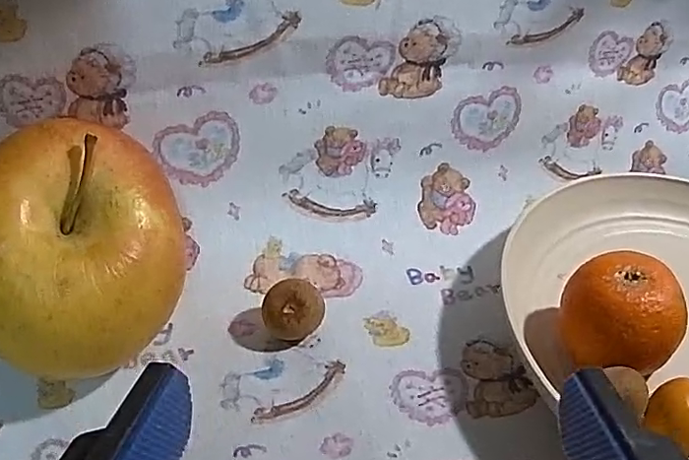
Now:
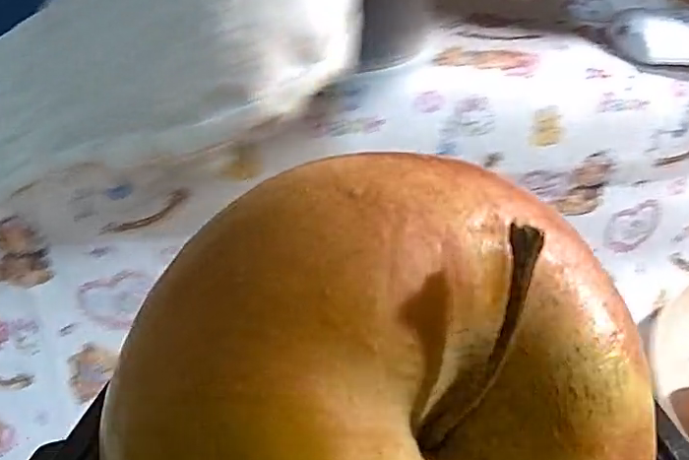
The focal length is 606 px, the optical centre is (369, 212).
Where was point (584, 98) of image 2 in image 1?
out of view
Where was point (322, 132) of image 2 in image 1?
out of view
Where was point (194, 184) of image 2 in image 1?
out of view
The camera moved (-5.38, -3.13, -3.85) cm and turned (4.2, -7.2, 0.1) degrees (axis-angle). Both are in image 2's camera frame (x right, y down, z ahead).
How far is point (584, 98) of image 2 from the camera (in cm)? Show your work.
Same point in image 1: out of view, so can't triangulate
Depth ≈ 25.6 cm
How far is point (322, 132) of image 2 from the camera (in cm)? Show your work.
Same point in image 1: out of view, so can't triangulate
Depth ≈ 23.7 cm
